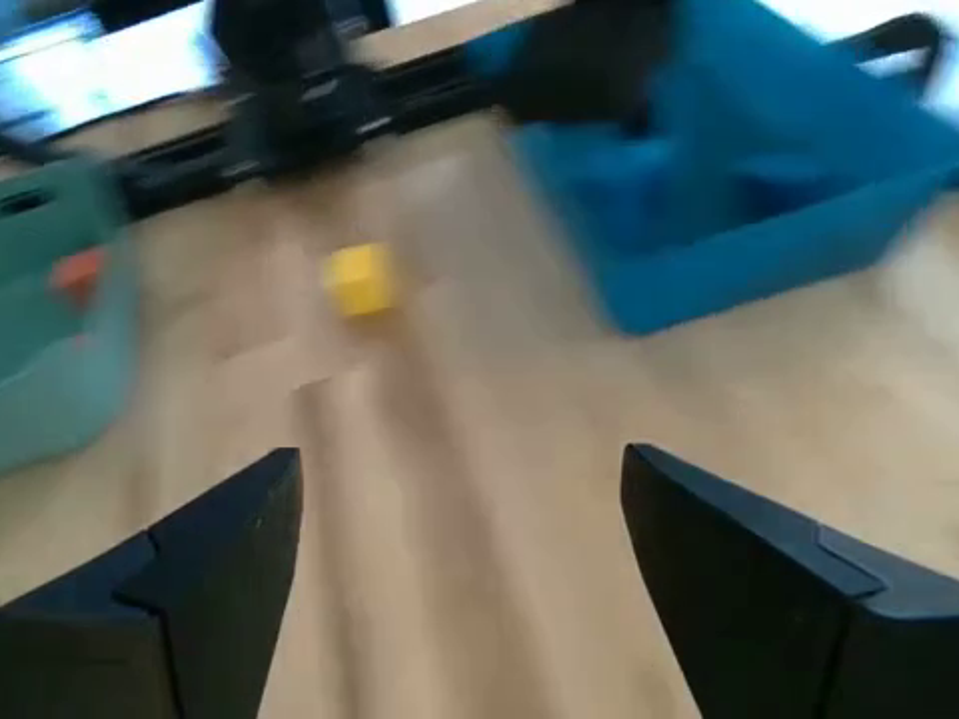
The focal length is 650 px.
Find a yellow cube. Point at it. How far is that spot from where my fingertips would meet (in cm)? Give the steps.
Where the fingertips would meet: pixel (470, 471), depth ≈ 10.9 cm
Yellow cube: pixel (358, 268), depth ≈ 39.1 cm
Forward = object depth - fingertip depth = 39.1 - 10.9 = 28.2 cm
Right of the fingertips ≈ -4.0 cm
Down from the fingertips ≈ -7.4 cm
Total distance = sqrt(forward^2 + right^2 + down^2) = sqrt(28.2^2 + (-4.0)^2 + (-7.4)^2) = 29.4 cm
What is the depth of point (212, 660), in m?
0.070
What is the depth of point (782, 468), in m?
0.296
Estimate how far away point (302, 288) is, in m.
0.435
